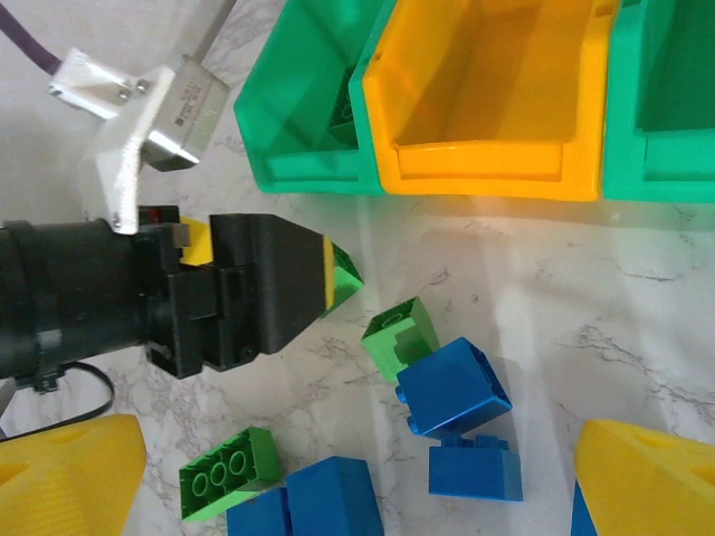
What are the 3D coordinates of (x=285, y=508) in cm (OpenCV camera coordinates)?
(-3.6, 11.9, 21.8)

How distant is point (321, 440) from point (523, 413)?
0.117 metres

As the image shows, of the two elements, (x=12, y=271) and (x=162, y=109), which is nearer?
(x=12, y=271)

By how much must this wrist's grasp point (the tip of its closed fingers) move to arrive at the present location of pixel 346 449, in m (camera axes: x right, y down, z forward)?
(-0.006, 0.064, 0.155)

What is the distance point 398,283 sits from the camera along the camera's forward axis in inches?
10.83

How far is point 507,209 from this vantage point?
0.254m

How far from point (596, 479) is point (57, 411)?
500 mm

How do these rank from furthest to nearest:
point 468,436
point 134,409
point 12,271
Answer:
point 134,409, point 468,436, point 12,271

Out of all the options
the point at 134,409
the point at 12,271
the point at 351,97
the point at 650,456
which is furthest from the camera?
the point at 134,409

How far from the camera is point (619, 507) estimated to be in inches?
3.12

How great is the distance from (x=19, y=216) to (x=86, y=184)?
0.451 m

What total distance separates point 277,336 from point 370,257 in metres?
0.123

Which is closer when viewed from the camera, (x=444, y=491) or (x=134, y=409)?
(x=444, y=491)

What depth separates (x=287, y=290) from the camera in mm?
188

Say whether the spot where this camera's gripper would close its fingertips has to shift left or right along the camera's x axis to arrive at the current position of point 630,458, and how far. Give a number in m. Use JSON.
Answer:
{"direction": "right", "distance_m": 0.047}

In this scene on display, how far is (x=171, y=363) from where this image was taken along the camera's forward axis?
0.171 m

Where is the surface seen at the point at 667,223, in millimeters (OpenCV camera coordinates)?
(146, -23, 205)

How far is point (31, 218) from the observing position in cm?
54.0

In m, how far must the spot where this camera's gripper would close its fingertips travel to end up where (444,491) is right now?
0.109

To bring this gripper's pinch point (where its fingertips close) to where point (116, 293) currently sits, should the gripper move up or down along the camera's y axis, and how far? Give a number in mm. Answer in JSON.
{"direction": "up", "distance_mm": 28}

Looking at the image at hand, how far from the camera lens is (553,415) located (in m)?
0.199

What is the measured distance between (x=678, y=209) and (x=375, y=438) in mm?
189

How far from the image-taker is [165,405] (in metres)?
0.347

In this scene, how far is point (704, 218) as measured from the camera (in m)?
0.198

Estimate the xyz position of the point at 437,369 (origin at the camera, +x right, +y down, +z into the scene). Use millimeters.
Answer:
(37, 45, 205)

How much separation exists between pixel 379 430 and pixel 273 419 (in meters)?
0.080

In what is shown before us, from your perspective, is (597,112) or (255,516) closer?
(597,112)
